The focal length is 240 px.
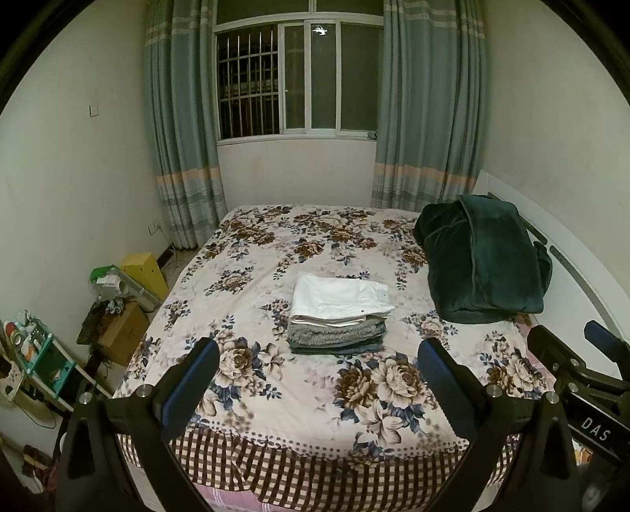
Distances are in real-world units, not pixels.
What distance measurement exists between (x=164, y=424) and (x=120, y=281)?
3.525 ft

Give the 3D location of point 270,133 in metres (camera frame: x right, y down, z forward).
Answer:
(-0.266, -0.727, 1.286)

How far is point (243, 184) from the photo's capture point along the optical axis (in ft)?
4.435

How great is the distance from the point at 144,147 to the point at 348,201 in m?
1.278

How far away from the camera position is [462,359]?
496 mm

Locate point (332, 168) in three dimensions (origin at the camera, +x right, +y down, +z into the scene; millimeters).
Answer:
(95, -482, 1264)

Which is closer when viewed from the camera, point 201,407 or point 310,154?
point 201,407

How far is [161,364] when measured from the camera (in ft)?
1.577

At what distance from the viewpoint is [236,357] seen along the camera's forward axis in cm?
51.6

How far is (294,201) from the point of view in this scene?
138.4 cm

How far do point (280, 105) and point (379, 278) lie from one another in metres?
1.076

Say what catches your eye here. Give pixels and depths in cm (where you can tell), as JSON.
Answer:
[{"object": "barred window", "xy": [299, 79]}, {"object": "white pants", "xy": [341, 296], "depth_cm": 51.4}, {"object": "grey garment", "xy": [335, 335], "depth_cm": 48.1}]

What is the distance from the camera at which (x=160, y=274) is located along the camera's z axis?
1.101 metres

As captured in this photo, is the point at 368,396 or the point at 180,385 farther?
the point at 368,396

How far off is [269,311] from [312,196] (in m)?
0.879

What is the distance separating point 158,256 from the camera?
1324 millimetres

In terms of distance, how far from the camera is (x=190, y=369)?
8.8 cm
